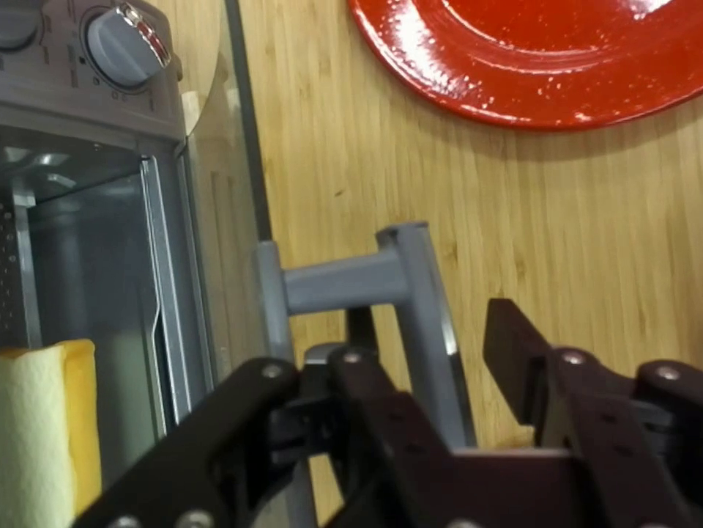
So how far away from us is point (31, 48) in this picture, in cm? 23.6 centimetres.
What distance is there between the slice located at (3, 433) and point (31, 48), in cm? 21.5 centimetres.
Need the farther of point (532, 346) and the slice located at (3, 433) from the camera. The slice located at (3, 433).
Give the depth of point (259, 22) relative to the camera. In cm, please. 38.0 centimetres.
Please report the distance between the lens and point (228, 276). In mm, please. 286 millimetres.
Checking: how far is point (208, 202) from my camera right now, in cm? 29.2 centimetres.
